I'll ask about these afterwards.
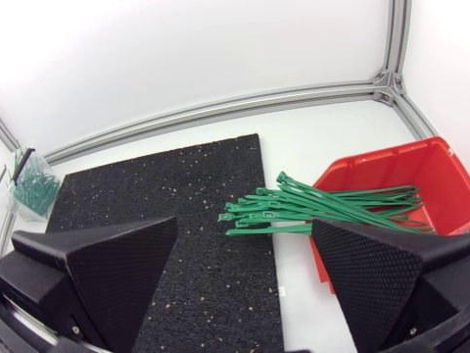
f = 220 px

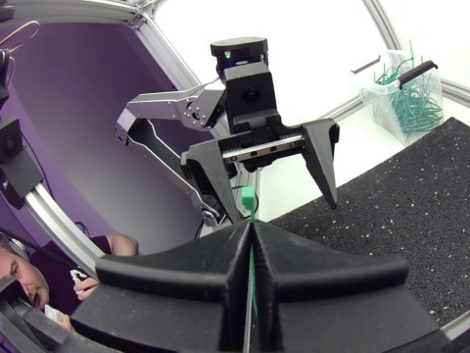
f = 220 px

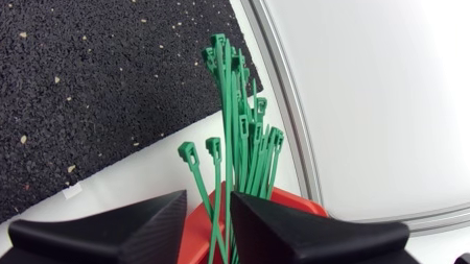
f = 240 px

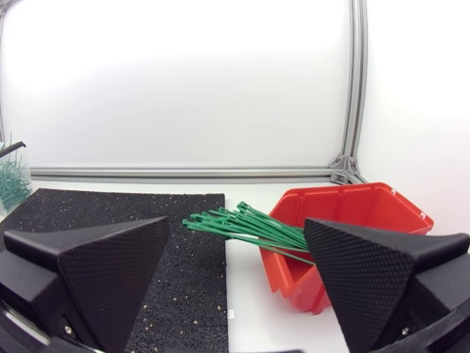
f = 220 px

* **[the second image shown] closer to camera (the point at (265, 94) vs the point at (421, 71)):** The point at (265, 94).
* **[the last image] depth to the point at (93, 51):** 47.5cm.
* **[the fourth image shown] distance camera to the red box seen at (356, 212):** 34.4cm.
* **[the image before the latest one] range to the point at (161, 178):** 20.3cm.
